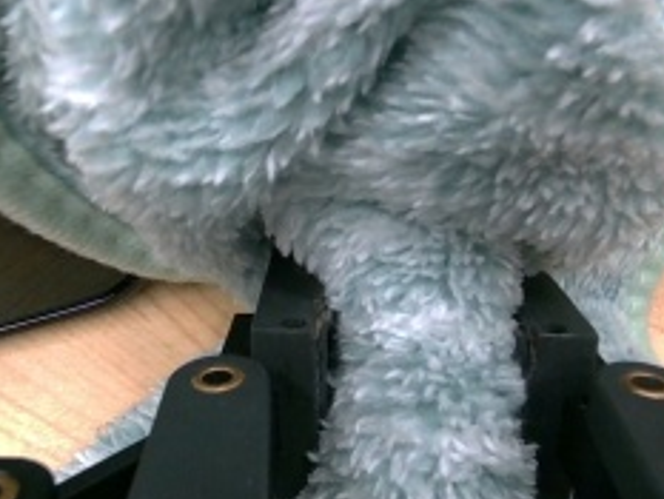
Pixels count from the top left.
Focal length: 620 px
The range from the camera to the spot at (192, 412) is 2.6 inches.
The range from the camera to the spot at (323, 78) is 2.9 inches.
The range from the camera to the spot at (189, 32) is 2.9 inches.
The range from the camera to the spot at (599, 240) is 3.3 inches.
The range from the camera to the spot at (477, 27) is 2.8 inches.
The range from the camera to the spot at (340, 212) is 3.3 inches.
